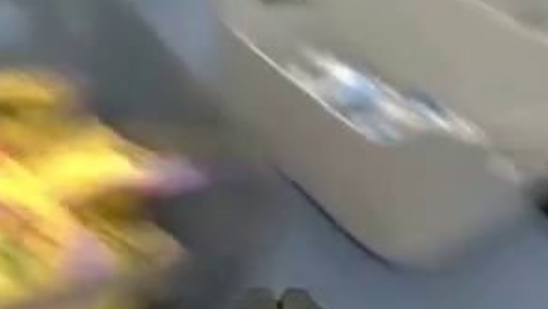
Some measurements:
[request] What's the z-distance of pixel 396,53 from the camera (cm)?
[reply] roughly 41.6 cm
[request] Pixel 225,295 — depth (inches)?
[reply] roughly 8.6 in
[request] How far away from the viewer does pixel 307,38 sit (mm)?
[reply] roughly 414 mm
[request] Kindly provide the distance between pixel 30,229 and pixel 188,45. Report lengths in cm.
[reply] roughly 27.8 cm
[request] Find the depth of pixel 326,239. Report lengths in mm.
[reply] roughly 305 mm
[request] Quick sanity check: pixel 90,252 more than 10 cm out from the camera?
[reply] yes
